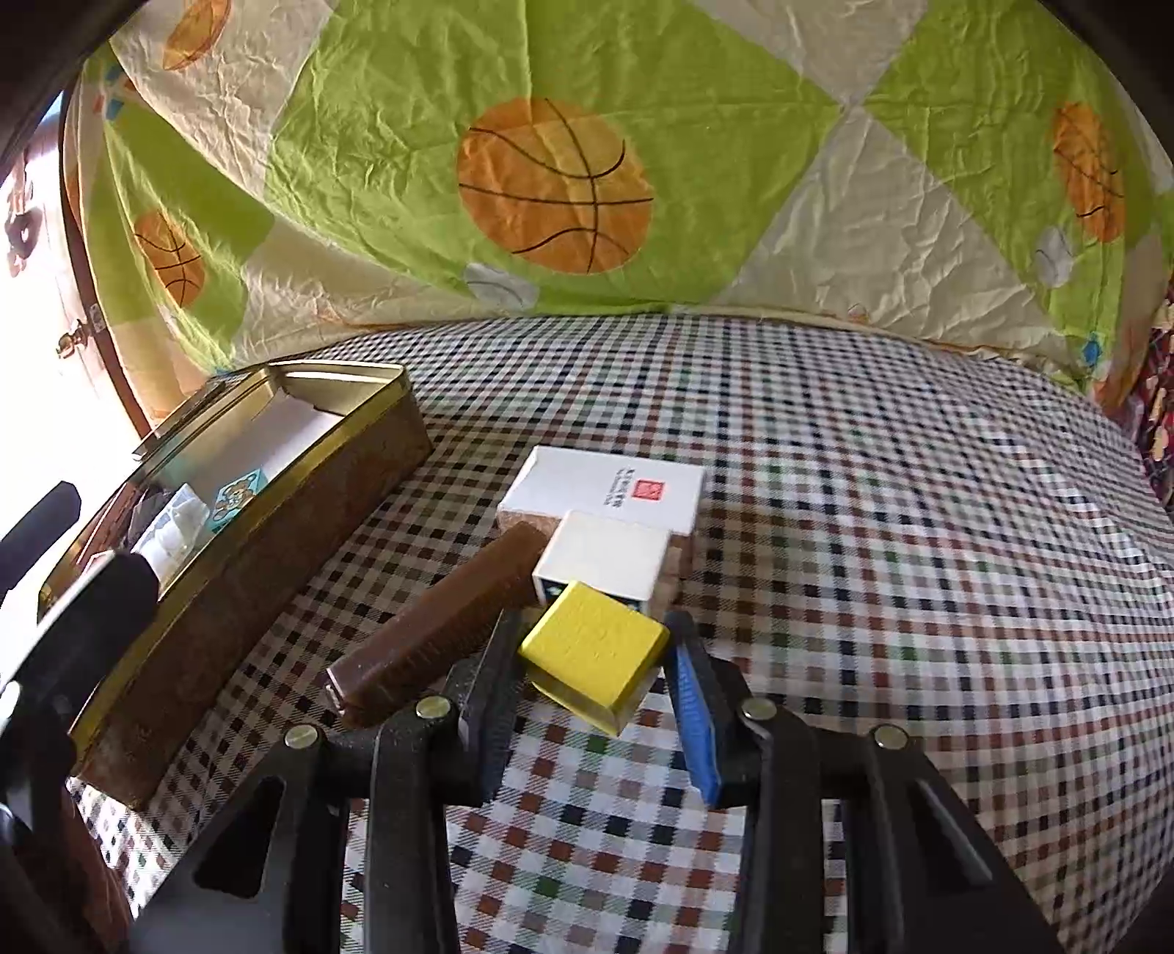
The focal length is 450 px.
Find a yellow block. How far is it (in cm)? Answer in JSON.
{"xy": [593, 654], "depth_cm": 9.7}
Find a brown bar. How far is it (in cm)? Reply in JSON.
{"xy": [450, 617], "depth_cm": 13.8}
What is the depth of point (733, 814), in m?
0.104
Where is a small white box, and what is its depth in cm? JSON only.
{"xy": [617, 558], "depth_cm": 14.3}
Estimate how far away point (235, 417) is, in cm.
27.5
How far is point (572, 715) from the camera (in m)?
0.134
